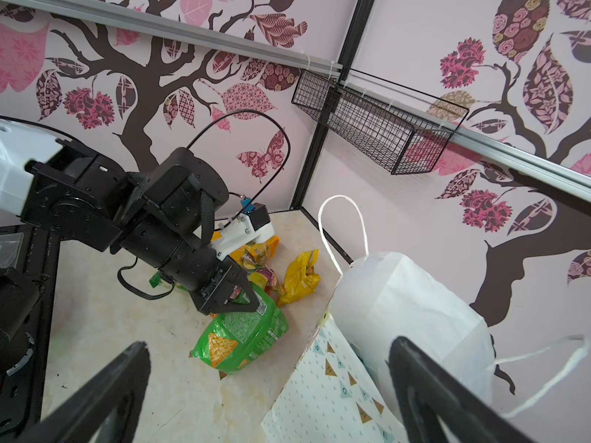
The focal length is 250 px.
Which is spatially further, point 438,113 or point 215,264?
point 438,113

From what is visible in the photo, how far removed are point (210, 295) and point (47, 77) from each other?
0.50 metres

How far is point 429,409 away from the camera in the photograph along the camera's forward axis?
86 mm

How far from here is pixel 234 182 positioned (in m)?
0.78

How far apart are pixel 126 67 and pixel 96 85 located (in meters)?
0.07

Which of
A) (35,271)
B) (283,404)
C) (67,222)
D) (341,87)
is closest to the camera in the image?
(67,222)

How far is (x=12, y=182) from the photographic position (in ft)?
0.59

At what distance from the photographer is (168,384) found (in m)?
0.39

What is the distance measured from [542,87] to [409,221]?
33.3 cm

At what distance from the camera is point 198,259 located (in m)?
0.29

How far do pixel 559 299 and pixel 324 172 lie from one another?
1.986 feet

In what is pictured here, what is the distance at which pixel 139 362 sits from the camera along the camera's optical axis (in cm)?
8.4

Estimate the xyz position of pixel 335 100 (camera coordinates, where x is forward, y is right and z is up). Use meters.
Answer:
(0.779, 0.121, 0.355)

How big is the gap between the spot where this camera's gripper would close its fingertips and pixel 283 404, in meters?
0.31

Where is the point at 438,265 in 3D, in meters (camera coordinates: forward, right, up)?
(0.649, 0.341, -0.098)

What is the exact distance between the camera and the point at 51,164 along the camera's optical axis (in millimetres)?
199

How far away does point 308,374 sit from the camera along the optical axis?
0.975 feet

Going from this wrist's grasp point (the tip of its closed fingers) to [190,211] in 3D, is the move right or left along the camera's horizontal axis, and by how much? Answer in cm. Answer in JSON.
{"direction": "left", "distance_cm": 9.7}

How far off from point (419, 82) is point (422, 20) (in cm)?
12.4

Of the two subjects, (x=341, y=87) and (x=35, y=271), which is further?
(x=341, y=87)

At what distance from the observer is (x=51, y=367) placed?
13.83 inches

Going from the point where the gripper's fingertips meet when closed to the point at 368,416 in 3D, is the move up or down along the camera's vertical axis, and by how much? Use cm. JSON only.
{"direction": "down", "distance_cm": 11.4}

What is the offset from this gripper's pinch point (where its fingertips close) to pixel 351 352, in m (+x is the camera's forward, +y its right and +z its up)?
(0.145, 0.062, -0.067)

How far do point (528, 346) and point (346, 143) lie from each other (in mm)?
597

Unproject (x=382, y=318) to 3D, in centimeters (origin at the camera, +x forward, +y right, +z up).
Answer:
(44.8, 14.5, -15.4)

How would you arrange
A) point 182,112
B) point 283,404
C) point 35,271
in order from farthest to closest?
point 182,112, point 35,271, point 283,404

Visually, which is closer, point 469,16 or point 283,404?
point 283,404
